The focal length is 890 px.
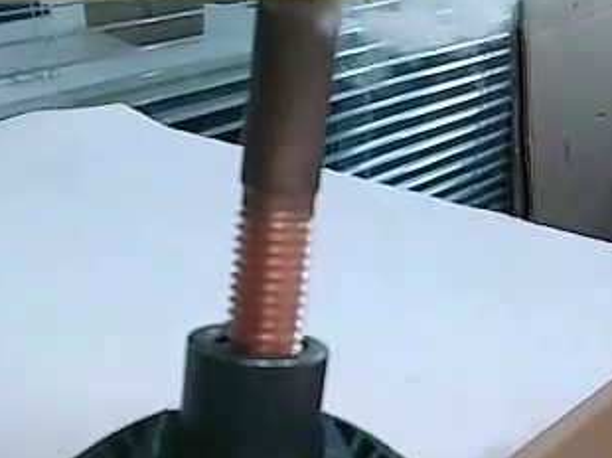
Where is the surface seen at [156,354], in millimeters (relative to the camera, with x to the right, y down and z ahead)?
(-60, 50, 351)

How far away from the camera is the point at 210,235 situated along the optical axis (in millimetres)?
468

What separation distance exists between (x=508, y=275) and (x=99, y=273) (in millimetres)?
196

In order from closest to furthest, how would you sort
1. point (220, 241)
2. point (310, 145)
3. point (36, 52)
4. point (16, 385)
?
point (310, 145), point (16, 385), point (220, 241), point (36, 52)

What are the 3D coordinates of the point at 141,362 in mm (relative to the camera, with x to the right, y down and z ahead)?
(-65, 52, 345)

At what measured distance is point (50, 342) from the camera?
35.7 centimetres

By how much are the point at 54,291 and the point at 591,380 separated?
23.3 cm

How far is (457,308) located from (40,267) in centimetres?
19.9

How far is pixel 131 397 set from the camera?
0.32m

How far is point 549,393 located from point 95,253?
231mm

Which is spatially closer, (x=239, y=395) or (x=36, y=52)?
(x=239, y=395)

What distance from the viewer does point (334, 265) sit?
17.16 inches

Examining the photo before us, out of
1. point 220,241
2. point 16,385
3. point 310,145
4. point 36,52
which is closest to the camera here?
point 310,145

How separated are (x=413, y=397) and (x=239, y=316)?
22.2 centimetres

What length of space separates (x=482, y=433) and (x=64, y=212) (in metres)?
0.28

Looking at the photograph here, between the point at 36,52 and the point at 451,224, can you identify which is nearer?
the point at 451,224

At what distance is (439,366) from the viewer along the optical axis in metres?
0.35

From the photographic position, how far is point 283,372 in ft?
0.38

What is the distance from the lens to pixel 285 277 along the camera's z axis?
0.12 metres

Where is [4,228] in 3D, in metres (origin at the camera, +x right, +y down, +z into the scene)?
(-0.161, -0.001, 0.471)

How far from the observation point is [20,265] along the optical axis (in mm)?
426

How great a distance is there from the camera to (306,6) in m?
0.11
